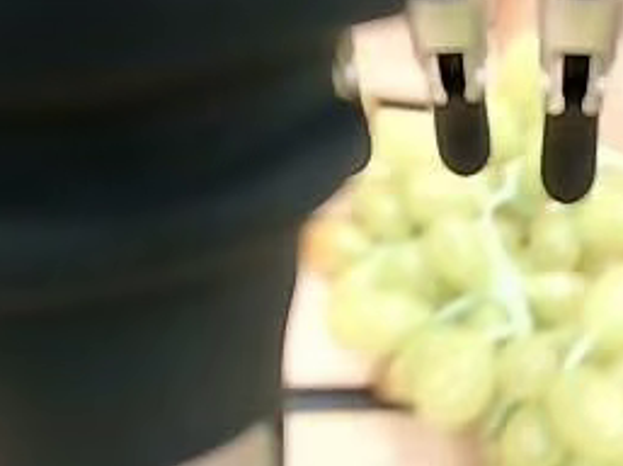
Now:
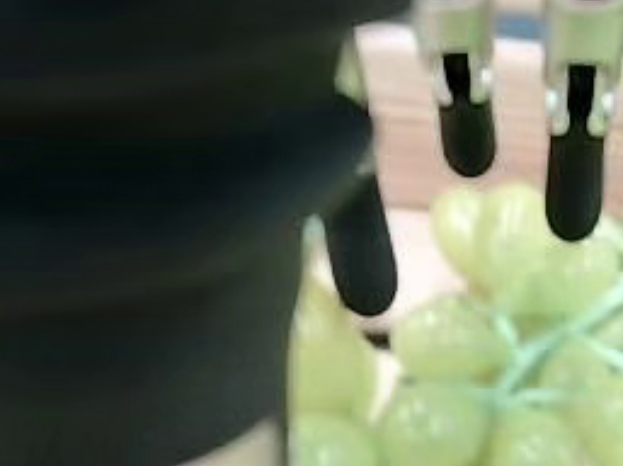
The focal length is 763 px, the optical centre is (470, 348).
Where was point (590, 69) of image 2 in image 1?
on the gripper
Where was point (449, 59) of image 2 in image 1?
on the gripper
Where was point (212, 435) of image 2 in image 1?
on the gripper
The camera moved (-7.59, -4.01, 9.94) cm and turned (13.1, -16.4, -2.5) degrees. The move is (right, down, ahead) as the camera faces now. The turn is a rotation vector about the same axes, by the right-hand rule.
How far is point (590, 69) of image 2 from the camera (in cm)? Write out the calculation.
In image 1: it moves with the camera, so can't triangulate
Estimated depth ~ 13.8 cm
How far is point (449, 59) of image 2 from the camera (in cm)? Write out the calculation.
In image 1: it moves with the camera, so can't triangulate
Estimated depth ~ 14.1 cm
